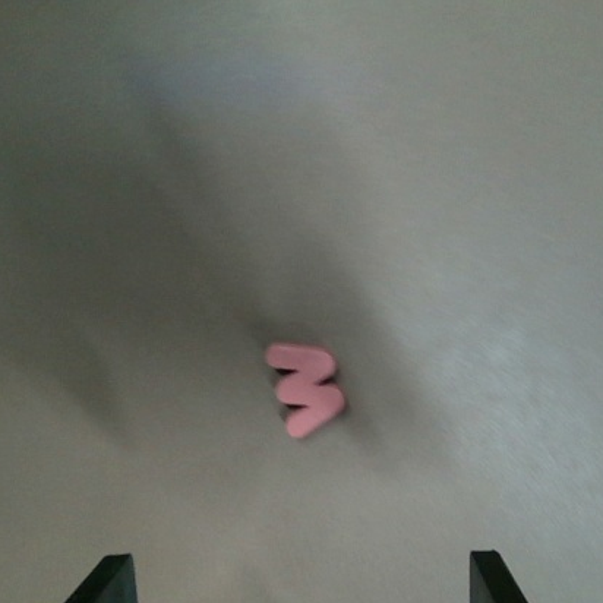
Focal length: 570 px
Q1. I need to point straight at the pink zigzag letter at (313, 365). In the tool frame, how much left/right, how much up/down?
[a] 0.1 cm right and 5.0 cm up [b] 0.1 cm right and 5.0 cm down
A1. a

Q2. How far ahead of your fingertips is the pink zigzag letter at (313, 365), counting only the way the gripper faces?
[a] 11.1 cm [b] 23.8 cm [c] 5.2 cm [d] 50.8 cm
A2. c

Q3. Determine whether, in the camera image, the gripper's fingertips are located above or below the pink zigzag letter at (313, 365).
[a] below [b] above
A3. a

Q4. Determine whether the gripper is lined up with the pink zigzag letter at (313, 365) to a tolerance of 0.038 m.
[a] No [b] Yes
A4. a

